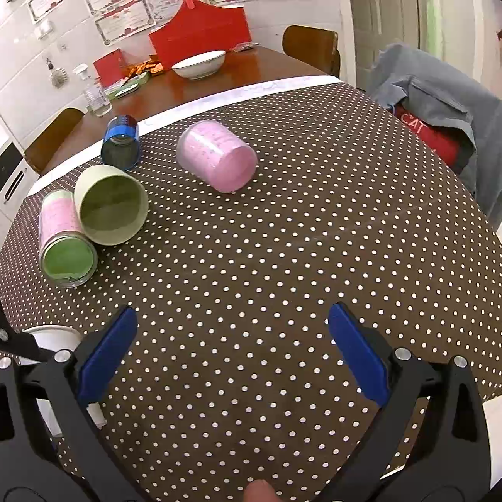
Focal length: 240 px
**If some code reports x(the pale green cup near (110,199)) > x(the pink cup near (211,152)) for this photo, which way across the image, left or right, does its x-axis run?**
Left.

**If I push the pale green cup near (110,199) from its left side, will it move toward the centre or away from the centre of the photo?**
Toward the centre.

